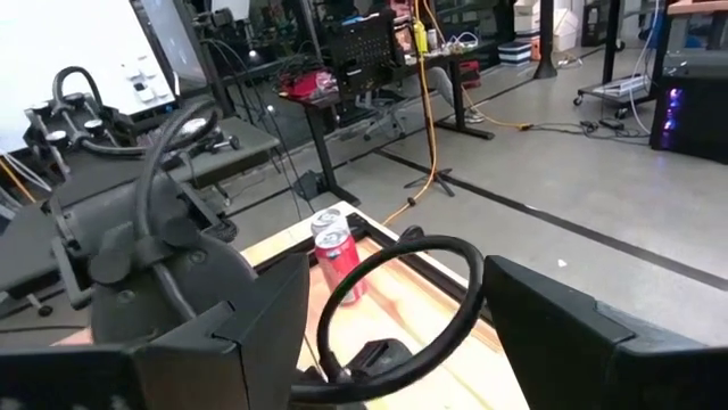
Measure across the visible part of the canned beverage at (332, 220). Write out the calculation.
Real size ≈ 6.2 cm
Opposite edges: (311, 226), (345, 217)
Apparent size = √((345 - 311)² + (226 - 217)²) = 35 px
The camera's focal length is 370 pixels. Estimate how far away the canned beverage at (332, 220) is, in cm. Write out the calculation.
Depth = focal length × real size / apparent size = 370 × 6.2 / 35 = 65.5 cm
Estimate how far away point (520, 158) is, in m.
2.82
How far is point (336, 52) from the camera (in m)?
2.25
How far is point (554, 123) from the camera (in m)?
3.24
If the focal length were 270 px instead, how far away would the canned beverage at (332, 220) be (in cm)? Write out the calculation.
Depth = focal length × real size / apparent size = 270 × 6.2 / 35 = 47.8 cm
